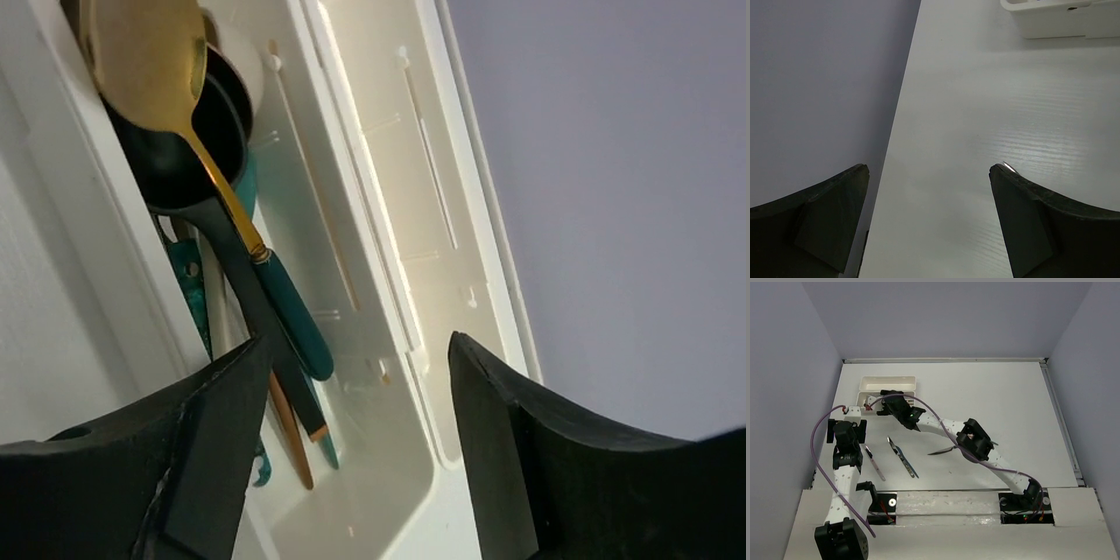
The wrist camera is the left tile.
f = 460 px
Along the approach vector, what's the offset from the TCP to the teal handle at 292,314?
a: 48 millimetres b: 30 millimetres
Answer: b
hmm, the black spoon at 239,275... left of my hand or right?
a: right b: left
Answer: b
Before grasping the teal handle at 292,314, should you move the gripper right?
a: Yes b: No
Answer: b
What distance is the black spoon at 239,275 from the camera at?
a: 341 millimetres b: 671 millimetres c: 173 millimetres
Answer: c
